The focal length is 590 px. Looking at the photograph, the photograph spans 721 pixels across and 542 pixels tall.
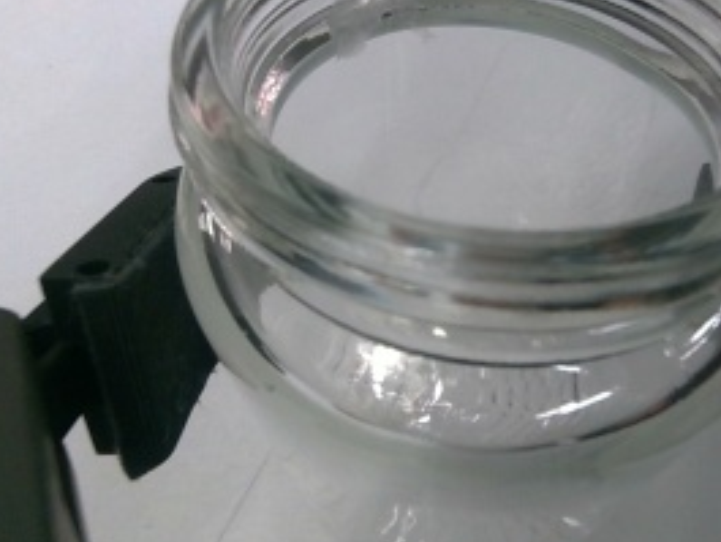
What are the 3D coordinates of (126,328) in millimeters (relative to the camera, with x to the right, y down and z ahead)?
(-29, 7, 78)

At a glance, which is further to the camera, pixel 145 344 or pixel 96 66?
pixel 96 66

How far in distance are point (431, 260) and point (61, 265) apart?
0.05 m

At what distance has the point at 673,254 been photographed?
0.07m

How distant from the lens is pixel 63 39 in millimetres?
331

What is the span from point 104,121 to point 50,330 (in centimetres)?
24.2

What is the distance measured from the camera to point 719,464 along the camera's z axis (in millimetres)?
192

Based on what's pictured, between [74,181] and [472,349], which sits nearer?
[472,349]

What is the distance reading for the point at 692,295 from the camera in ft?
0.24

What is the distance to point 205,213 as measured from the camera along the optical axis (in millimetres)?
90

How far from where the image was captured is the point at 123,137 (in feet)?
0.94

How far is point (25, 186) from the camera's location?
0.889 ft

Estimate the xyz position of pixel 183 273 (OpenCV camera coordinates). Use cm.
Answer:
(-2.5, 0.0, 8.7)

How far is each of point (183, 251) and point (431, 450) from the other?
44 mm

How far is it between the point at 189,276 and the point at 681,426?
6.9cm

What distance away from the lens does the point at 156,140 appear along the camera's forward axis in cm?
28.5

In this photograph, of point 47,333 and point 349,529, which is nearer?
point 47,333
